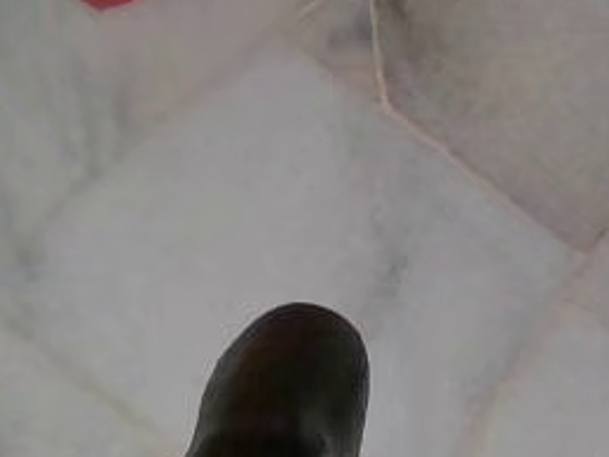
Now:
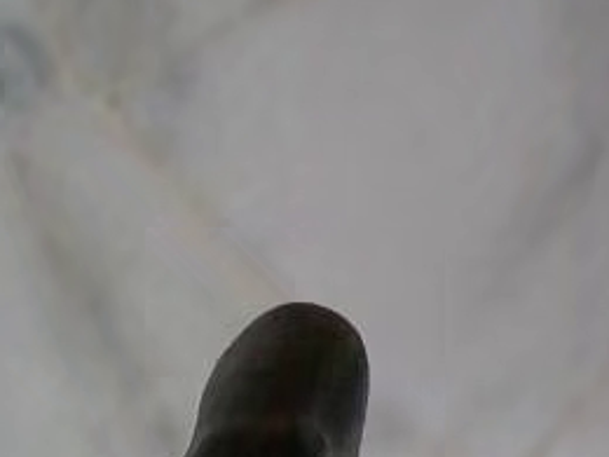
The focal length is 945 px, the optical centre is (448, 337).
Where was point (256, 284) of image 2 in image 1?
[127, 429]
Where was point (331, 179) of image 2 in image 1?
[174, 325]
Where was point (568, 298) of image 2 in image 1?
[403, 397]
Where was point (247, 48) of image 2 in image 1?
[80, 223]
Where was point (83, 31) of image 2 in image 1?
out of view
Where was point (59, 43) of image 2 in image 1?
out of view
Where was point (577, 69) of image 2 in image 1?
[368, 188]
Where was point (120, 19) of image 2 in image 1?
out of view
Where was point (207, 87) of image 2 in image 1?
[54, 264]
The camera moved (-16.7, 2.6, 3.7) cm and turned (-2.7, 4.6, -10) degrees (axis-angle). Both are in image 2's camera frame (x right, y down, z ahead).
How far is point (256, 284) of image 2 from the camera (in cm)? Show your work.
In image 1: (127, 429)
Lens distortion: small
Corrected for the turn = (127, 429) rotated by (2.7, -4.6, 10) degrees = (33, 321)
Parallax in x = 33 - 256 = -223 px
Pixels from centre = 33 - 448 = -415 px
Depth = (focal length · move right - pixels from centre · move ahead) / parallax = (945 · (-16.7) - (-415) · 3.7) / (-223) = (-15781.5 - (-1535.5)) / (-223) = -14246 / (-223) = 63.9 cm
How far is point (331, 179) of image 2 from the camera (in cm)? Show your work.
In image 1: (174, 325)
Lens distortion: small
Corrected for the turn = (174, 325) rotated by (2.7, -4.6, 10) degrees = (99, 224)
Parallax in x = 99 - 331 = -232 px
Pixels from centre = 99 - 448 = -349 px
Depth = (focal length · move right - pixels from centre · move ahead) / parallax = (945 · (-16.7) - (-349) · 3.7) / (-232) = (-15781.5 - (-1291.3)) / (-232) = -14490.2 / (-232) = 62.5 cm
